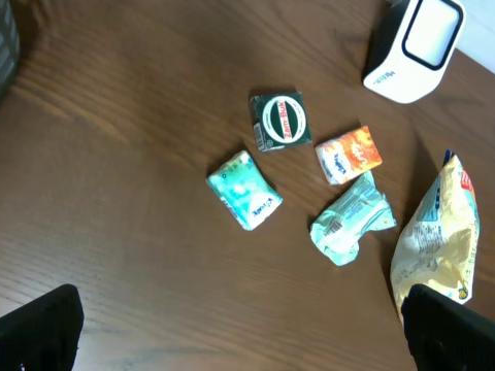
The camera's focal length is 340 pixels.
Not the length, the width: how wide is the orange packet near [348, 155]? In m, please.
I'd say 0.052 m.
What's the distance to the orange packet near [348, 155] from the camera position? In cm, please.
Somewhere near 41.4 cm.
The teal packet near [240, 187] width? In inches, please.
The teal packet near [240, 187]: about 2.0 in.
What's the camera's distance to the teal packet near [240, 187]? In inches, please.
The depth is 14.1 in.
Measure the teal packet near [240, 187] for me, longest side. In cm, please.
Looks like 7.5 cm.
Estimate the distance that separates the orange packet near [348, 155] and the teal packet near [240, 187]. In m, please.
Roughly 0.150 m in a straight line.
